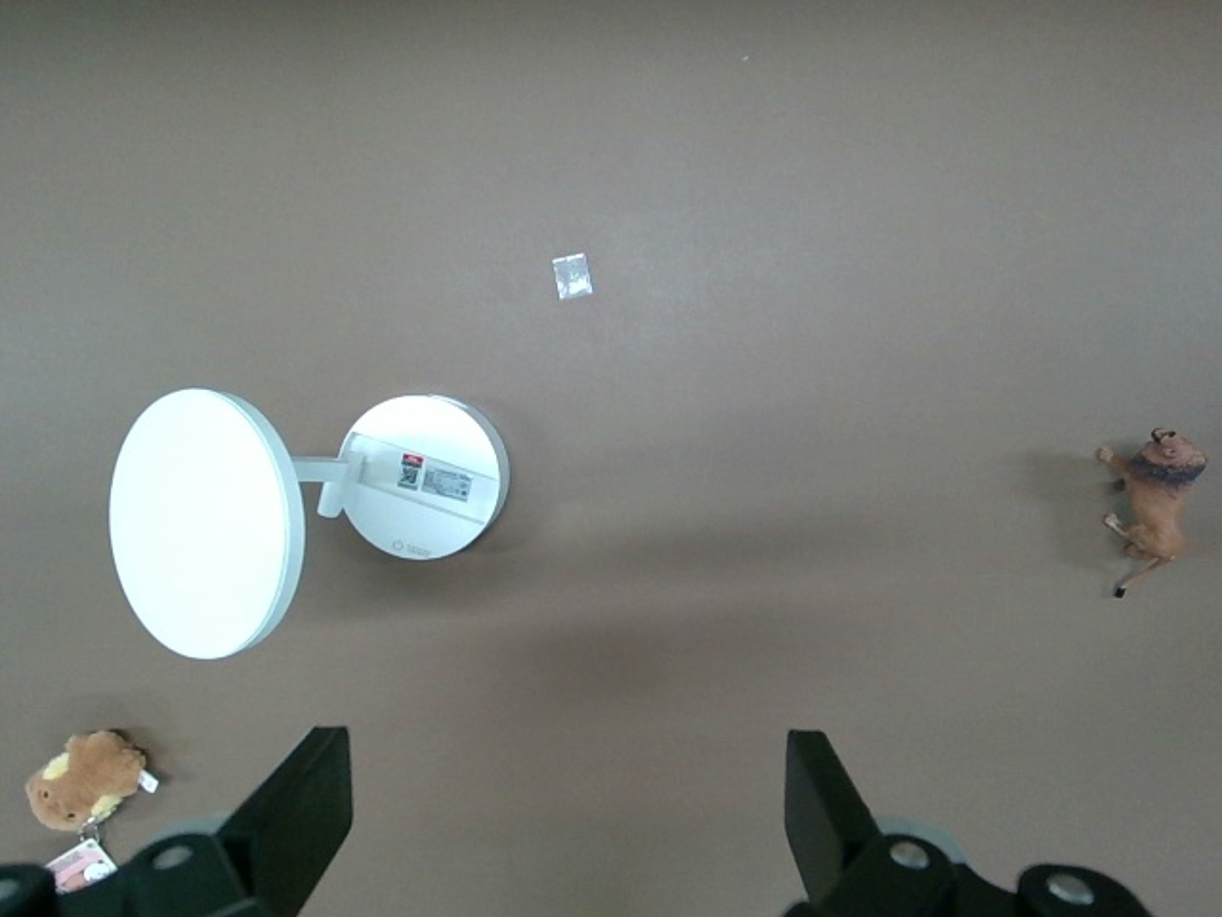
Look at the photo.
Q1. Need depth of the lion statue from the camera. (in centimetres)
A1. 50 cm

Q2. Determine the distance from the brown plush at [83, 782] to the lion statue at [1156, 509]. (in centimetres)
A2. 81 cm

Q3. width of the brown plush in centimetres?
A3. 6 cm

